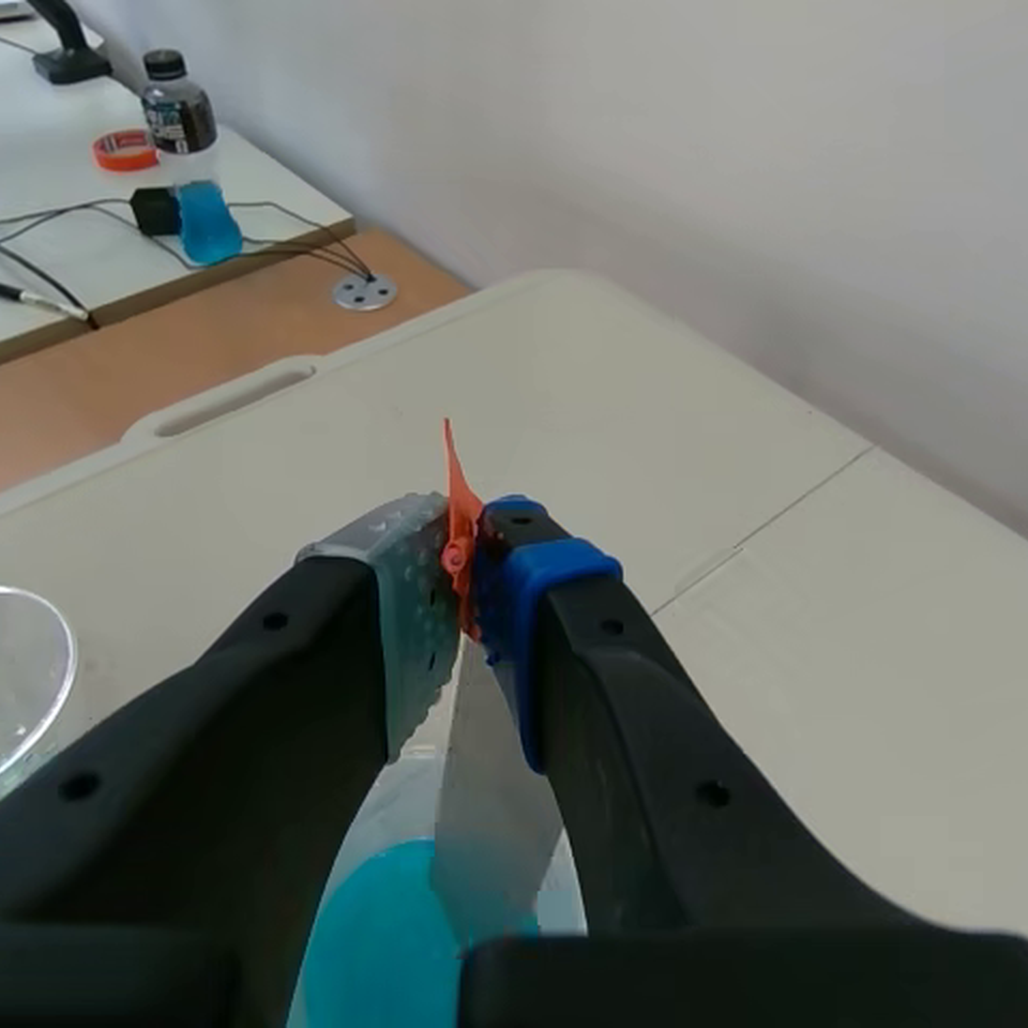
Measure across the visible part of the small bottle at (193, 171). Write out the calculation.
Physical size ≈ 22.4 cm
Endpoints: (163, 50), (216, 262)
Size in pixels = √((216 - 163)² + (262 - 50)²) = 219 px
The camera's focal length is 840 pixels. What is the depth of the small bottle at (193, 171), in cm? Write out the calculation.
Depth = focal length × physical size / size in pixels = 840 × 22.4 / 219 = 85.9 cm
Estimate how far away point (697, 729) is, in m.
0.073
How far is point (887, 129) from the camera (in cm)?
53.3
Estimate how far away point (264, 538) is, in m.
0.428
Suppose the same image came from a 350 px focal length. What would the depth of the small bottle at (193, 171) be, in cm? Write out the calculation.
Depth = focal length × physical size / size in pixels = 350 × 22.4 / 219 = 35.8 cm
